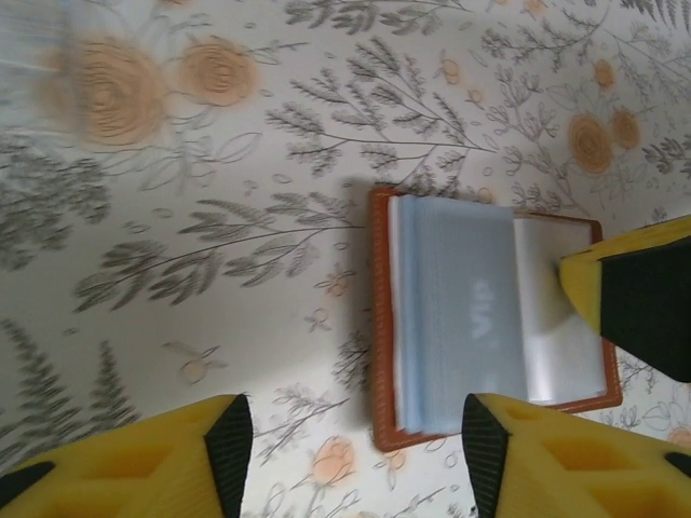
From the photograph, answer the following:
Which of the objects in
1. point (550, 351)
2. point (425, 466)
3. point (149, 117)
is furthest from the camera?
point (550, 351)

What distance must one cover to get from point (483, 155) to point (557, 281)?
0.251ft

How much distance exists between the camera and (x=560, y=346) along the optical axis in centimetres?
21.5

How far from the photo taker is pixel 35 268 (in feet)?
0.439

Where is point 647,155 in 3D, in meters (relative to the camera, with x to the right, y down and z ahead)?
(0.202, -0.070, 0.282)

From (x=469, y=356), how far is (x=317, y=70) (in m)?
0.140

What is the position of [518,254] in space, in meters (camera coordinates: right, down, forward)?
(0.085, -0.003, 0.210)

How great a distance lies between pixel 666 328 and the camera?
16.4 cm

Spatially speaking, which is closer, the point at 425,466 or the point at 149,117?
the point at 149,117

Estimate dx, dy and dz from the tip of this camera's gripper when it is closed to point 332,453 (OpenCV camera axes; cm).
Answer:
(-0.9, 4.3, 7.2)

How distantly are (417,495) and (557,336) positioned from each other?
0.105 meters

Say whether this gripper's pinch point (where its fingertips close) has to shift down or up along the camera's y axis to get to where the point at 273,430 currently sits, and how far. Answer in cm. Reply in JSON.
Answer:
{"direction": "down", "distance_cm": 3.0}

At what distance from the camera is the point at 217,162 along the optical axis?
162 millimetres

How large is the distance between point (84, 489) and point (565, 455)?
0.245 ft

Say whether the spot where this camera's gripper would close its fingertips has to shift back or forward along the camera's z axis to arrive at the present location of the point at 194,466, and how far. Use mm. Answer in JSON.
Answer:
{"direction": "back", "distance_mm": 29}

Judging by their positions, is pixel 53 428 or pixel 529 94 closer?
pixel 53 428

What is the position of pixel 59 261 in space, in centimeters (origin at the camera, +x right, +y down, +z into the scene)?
(-9.5, 0.1, 13.7)

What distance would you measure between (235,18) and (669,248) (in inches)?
7.61

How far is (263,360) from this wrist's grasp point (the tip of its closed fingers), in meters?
0.075

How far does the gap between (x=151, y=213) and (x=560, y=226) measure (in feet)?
0.654

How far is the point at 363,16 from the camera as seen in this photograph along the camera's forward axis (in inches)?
7.88

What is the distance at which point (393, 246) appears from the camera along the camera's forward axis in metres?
0.170

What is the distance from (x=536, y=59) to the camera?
24.8cm

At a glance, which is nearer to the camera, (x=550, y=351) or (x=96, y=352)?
(x=96, y=352)

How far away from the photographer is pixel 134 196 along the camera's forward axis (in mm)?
149

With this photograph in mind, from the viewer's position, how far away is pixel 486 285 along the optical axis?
18.6 centimetres

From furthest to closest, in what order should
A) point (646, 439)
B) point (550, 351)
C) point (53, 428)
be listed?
point (550, 351), point (53, 428), point (646, 439)
